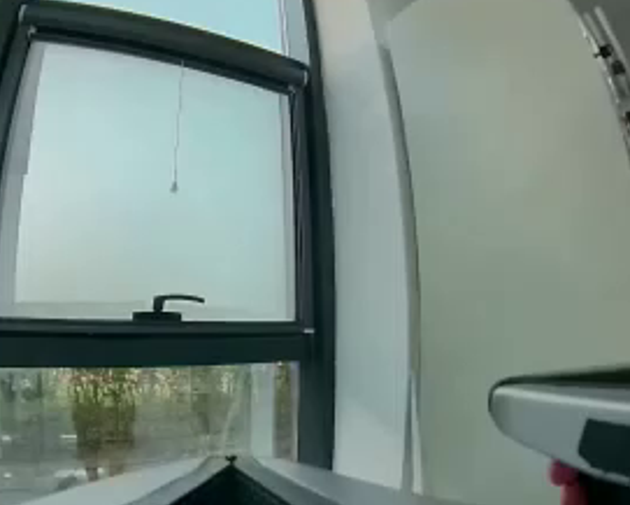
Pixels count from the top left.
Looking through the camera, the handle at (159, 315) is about 0.744 m away.
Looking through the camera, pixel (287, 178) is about 1.061 m away.
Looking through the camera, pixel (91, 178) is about 0.736 m away.
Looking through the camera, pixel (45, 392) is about 0.596 m away.
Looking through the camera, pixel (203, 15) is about 1.015 m away.
